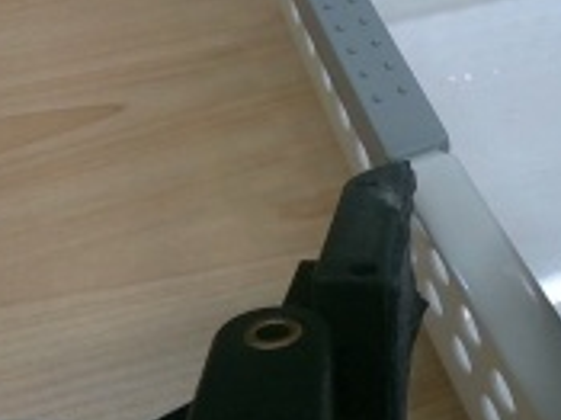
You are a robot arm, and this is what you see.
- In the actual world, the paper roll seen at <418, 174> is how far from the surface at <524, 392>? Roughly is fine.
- This image doesn't seem to have a paper roll in it.
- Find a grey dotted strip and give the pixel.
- <351, 24>
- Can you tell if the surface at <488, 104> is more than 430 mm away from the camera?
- No.
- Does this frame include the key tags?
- No.
